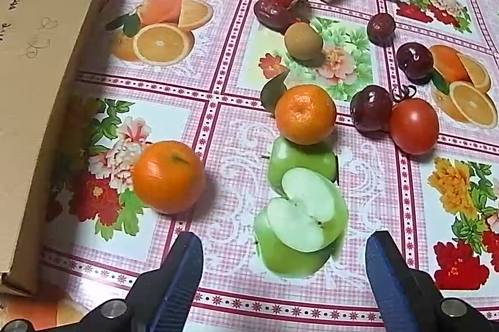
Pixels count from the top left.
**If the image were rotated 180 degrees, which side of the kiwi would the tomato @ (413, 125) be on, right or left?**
left

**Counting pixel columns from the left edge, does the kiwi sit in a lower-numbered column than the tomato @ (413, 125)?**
yes

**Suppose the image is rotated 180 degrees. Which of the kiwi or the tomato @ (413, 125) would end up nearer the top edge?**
the tomato

